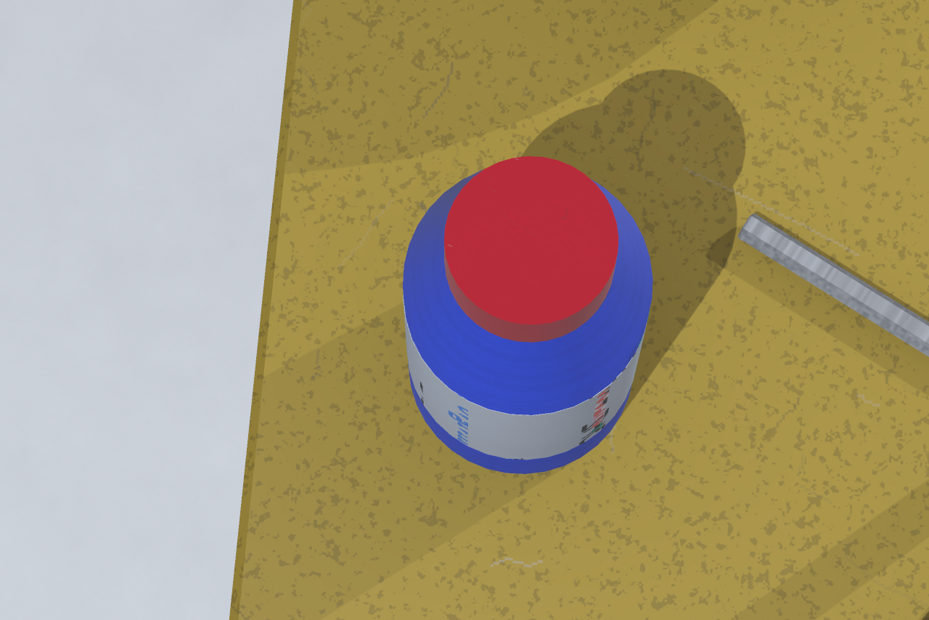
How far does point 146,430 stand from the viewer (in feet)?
4.798

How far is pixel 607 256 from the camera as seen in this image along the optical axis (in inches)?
21.51

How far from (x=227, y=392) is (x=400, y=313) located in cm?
83.2

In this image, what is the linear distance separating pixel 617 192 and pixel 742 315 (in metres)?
0.036

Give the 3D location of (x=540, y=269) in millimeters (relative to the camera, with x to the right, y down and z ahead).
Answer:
(13, -7, 546)

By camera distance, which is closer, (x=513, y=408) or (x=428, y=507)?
(x=513, y=408)

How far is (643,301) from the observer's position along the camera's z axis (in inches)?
22.50

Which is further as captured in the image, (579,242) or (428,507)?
(428,507)

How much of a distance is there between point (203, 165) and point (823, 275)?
87.9 cm

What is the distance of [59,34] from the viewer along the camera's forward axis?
1.508 metres

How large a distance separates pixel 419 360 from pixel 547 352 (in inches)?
1.38

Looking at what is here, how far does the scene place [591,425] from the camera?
60.7cm

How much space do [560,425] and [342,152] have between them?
8.9cm

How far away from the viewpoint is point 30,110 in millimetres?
1499

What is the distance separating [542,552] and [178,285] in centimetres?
86.4

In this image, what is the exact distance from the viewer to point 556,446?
0.610m

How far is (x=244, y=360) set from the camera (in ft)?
4.824

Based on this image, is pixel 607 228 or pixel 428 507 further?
pixel 428 507

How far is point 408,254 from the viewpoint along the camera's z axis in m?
0.575

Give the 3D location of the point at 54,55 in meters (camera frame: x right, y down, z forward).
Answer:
(-0.194, -0.120, 1.506)

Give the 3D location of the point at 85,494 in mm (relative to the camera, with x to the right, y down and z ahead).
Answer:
(-173, 84, 1455)
